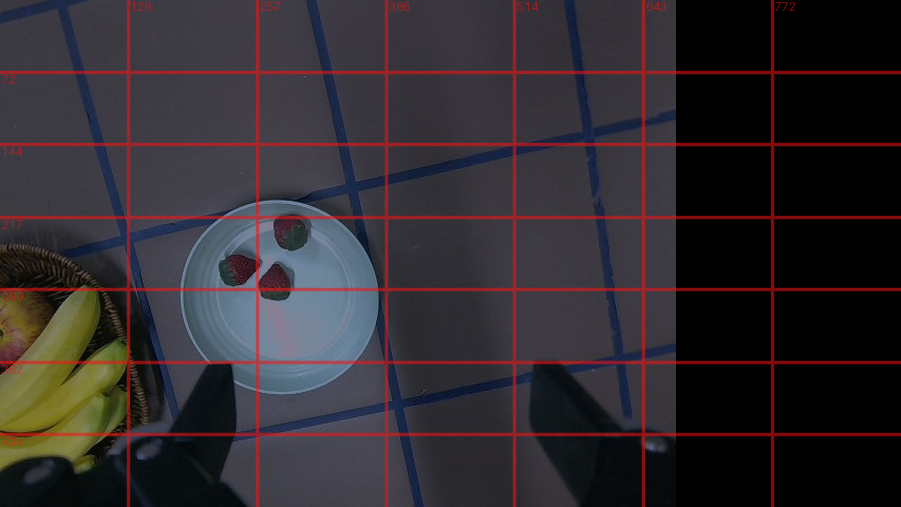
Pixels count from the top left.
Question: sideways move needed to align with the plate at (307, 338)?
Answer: Left by 2.3 inches

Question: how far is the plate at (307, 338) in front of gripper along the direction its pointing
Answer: Approximately 13.2 inches

